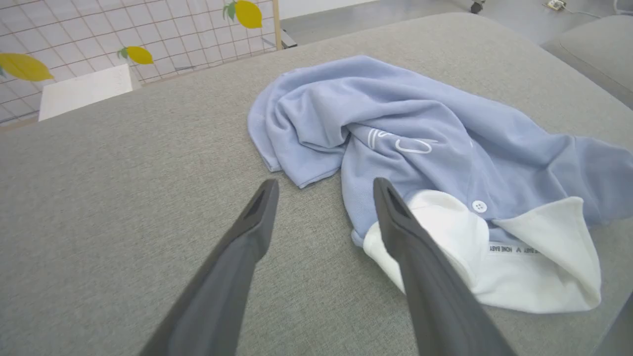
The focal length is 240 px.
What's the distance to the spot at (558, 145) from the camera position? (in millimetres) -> 242
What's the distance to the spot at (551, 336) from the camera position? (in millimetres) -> 182
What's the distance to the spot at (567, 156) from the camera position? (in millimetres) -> 235
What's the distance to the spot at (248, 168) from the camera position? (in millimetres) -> 229
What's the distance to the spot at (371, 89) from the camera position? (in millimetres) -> 235
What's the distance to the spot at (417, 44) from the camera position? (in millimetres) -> 390
